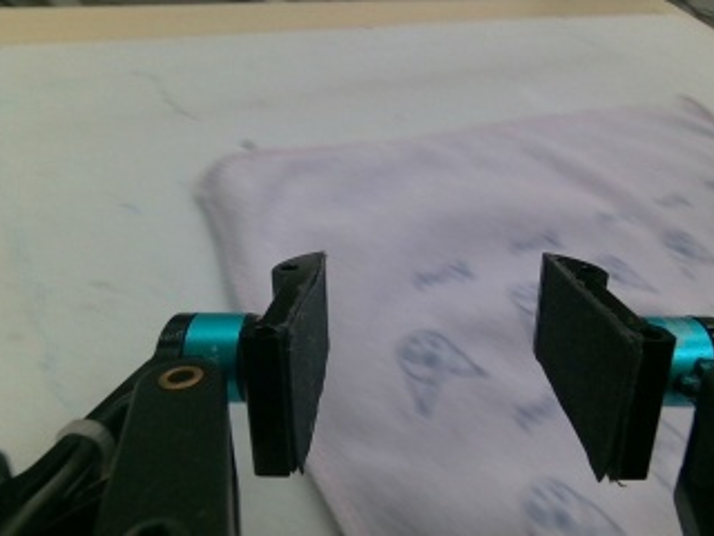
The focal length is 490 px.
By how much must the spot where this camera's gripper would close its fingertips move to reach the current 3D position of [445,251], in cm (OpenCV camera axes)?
(2.0, -1.4, 8.6)

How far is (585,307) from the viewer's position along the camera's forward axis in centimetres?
8.3

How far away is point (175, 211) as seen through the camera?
0.185 metres

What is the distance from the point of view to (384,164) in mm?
228

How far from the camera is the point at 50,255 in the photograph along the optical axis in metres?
0.163

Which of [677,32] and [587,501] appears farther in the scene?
[677,32]

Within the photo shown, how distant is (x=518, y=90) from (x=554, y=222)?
0.119m

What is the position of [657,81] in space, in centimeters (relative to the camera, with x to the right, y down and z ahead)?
(23.4, -14.6, 36.2)

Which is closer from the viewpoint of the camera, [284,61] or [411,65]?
[284,61]

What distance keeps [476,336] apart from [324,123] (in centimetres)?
12.8

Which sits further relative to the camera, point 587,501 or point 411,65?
point 411,65

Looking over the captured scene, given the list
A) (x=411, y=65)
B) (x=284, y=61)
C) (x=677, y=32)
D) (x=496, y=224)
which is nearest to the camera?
(x=496, y=224)

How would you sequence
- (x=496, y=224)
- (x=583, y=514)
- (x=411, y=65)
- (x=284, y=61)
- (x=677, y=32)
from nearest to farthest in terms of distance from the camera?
(x=583, y=514), (x=496, y=224), (x=284, y=61), (x=411, y=65), (x=677, y=32)

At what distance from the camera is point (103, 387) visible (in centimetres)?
13.9

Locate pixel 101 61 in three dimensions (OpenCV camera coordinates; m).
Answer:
(-0.120, -0.097, 0.234)

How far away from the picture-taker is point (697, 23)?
0.485 meters

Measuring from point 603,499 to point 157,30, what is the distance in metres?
0.296

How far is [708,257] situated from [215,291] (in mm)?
234

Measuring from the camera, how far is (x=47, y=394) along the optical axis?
0.445ft

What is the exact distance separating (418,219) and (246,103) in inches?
4.01

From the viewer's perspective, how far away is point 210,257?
174mm

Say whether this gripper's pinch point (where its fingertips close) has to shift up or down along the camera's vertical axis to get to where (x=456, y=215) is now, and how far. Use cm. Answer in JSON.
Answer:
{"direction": "up", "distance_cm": 3.1}

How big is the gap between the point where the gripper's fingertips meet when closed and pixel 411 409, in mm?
54

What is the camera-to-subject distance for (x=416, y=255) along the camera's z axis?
0.194 m

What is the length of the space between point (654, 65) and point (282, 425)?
442mm

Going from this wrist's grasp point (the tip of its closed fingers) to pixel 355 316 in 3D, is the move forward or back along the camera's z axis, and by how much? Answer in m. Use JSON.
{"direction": "forward", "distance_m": 0.058}

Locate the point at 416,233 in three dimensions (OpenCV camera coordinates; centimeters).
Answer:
(2.5, -1.4, 20.2)
